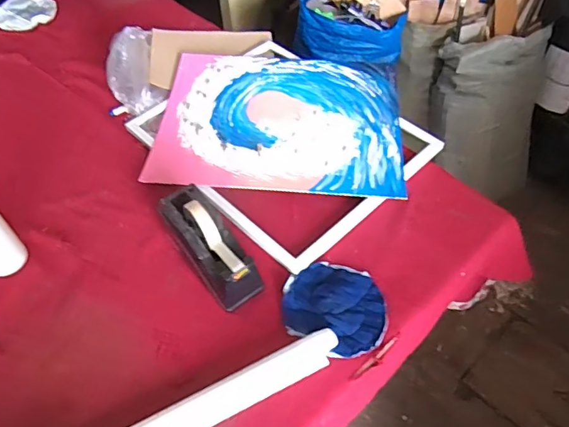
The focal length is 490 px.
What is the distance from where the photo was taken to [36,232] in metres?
0.86

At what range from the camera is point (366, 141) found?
3.207ft

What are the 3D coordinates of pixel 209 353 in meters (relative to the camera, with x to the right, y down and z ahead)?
(-0.115, 0.212, 0.736)

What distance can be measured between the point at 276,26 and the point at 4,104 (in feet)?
3.28

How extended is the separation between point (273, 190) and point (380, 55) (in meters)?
0.76

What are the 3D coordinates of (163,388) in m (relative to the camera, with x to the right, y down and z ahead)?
(-0.176, 0.253, 0.701)

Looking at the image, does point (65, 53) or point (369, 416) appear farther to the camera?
point (369, 416)

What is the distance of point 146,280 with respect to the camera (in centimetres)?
78.4

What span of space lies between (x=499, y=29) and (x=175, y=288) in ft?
4.23

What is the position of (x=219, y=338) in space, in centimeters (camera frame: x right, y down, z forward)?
(-10.0, 19.2, 74.7)

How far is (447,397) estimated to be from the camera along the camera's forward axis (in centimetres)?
143.5

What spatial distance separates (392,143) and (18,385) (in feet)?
2.51

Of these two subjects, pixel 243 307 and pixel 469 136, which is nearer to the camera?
pixel 243 307

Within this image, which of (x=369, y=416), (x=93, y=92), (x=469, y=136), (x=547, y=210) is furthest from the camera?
(x=547, y=210)

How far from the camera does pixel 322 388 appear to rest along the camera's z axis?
694mm

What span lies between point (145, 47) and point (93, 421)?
2.487 feet

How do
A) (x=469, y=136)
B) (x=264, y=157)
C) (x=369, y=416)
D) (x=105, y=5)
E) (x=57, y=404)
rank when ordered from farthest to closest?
(x=469, y=136) → (x=369, y=416) → (x=105, y=5) → (x=264, y=157) → (x=57, y=404)

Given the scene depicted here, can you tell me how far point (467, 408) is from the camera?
4.637ft

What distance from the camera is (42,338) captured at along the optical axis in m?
0.74

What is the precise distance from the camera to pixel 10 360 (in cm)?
71.7

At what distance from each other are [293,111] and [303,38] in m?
0.52

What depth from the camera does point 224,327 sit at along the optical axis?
75.4 cm

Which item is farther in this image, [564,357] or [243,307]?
[564,357]
